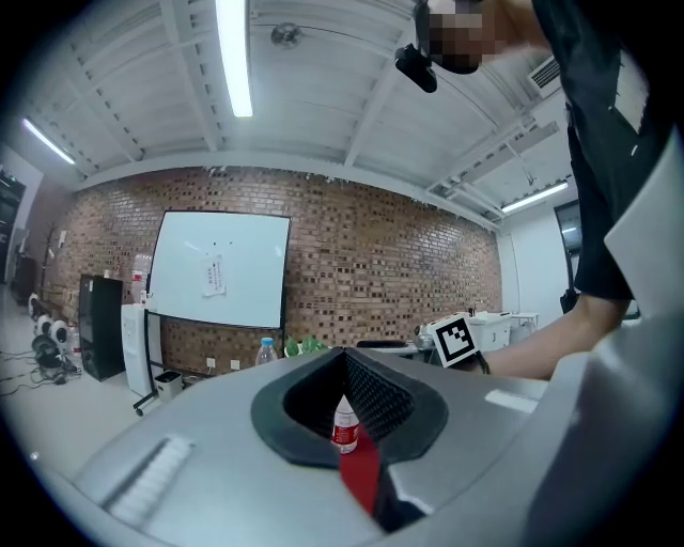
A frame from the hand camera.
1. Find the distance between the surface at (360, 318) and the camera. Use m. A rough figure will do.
1.65 metres
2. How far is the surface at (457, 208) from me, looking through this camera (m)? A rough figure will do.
2.36 metres
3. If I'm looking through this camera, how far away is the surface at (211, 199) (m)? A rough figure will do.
1.39 metres
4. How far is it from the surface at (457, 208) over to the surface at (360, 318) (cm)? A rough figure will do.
254 centimetres
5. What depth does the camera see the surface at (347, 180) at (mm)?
1885 millimetres
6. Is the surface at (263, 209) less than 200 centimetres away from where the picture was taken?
yes
